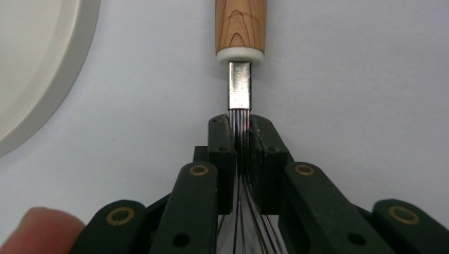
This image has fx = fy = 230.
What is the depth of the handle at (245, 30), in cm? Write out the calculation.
Real size ~ 2.2 cm
Edges: (215, 30), (265, 30)
Size in the image = 265 - 215 = 50 px
Depth = focal length * real size / size in the image = 230 * 2.2 / 50 = 10.1 cm
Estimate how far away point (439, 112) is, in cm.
10.0
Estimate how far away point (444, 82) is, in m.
0.100
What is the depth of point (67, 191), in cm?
12.5
